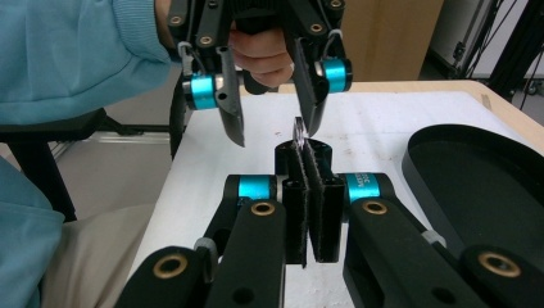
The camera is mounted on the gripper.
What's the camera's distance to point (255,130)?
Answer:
43.9 cm
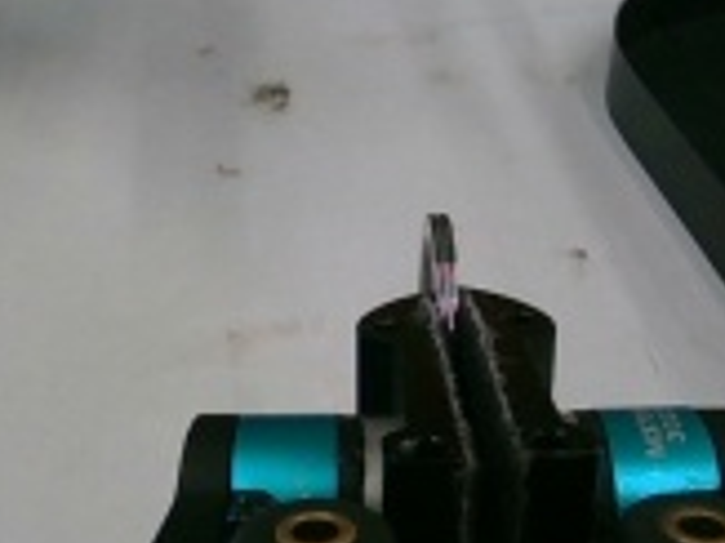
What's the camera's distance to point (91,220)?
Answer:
35.6 cm
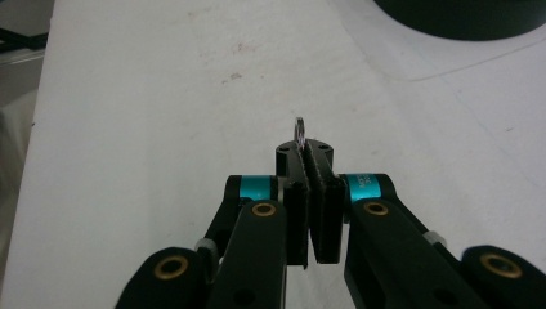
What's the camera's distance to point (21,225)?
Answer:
17.2 cm
